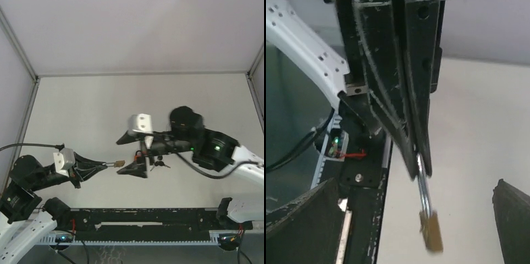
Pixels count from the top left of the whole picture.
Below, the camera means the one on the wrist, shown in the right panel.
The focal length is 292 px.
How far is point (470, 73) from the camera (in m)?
0.671
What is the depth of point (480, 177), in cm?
54.5
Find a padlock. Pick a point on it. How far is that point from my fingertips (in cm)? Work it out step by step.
Where the fingertips would meet: at (415, 186), depth ~ 14.9 cm
Padlock: at (431, 231), depth ~ 20.0 cm
Ahead = object depth - fingertip depth = 20.0 - 14.9 = 5.1 cm
Right of the fingertips ~ 1.0 cm
Down from the fingertips ~ 3.7 cm
Straight-line distance = sqrt(ahead**2 + right**2 + down**2) = sqrt(5.1**2 + 1.0**2 + 3.7**2) = 6.4 cm
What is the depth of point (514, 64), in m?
0.696
